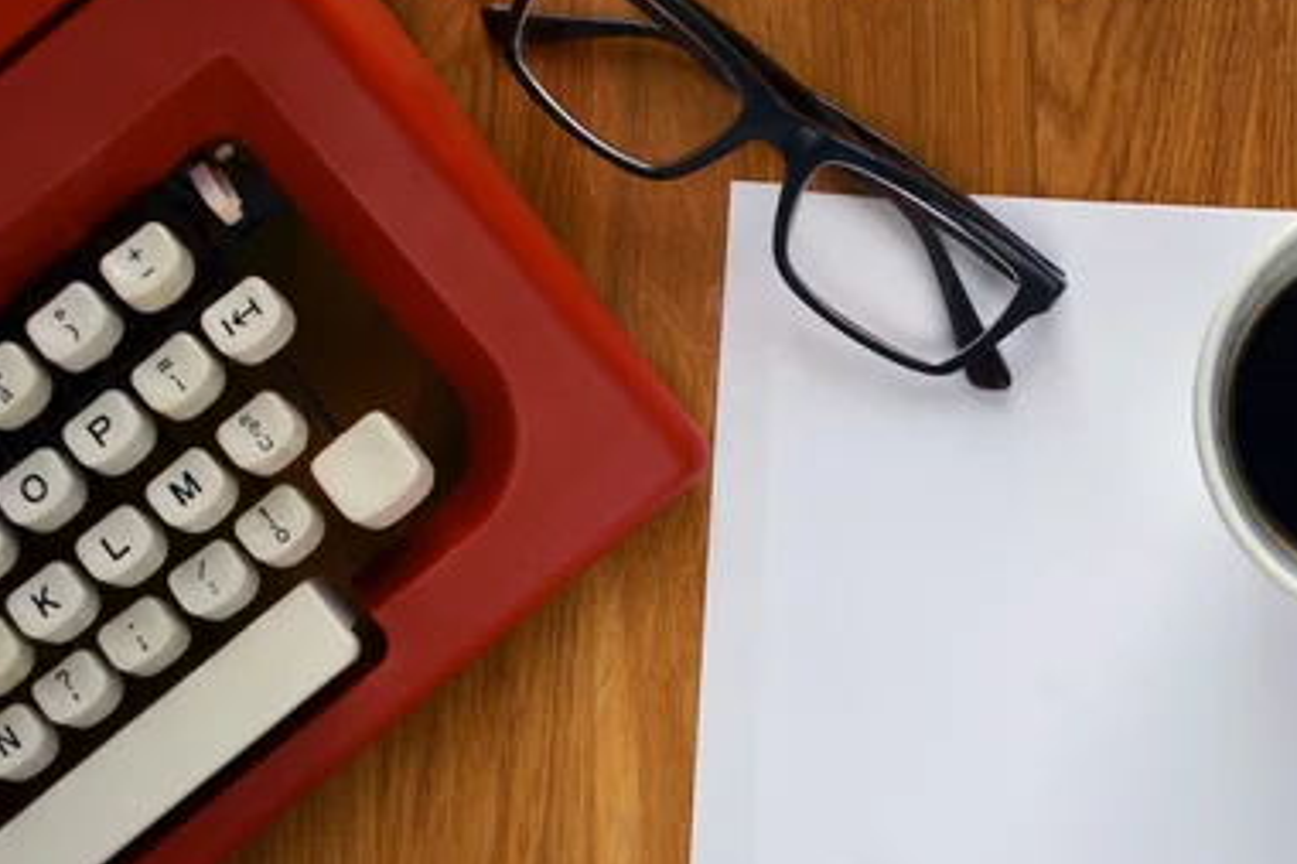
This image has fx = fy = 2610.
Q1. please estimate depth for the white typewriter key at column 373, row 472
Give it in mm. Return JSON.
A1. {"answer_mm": 499}

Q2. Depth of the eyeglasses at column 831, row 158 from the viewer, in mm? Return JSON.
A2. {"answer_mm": 515}

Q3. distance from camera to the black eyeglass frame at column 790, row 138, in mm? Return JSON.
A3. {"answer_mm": 516}

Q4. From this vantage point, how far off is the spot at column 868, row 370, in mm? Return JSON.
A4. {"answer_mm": 534}

